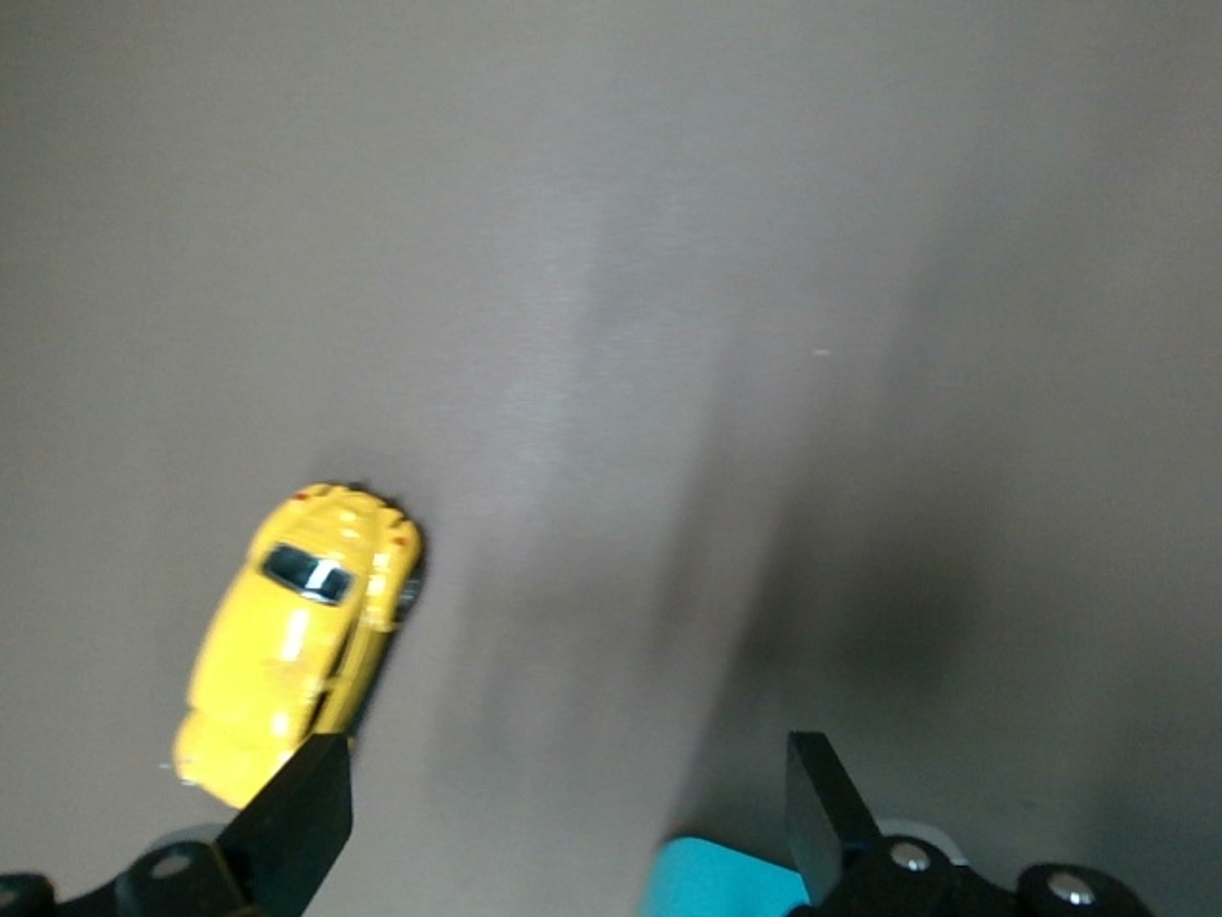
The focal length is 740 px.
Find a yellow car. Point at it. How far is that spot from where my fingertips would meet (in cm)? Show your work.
Where the fingertips would meet: at (570, 746), depth ≈ 16.4 cm
Yellow car: at (316, 602), depth ≈ 21.0 cm
Ahead = object depth − fingertip depth = 21.0 − 16.4 = 4.6 cm
Right of the fingertips ≈ -7.5 cm
Down from the fingertips ≈ -2.4 cm
Total distance = √(ahead² + right² + down²) = √(4.6² + (-7.5)² + (-2.4)²) = 9.1 cm
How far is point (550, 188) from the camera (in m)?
0.226
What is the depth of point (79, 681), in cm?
25.2
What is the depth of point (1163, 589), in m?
0.217
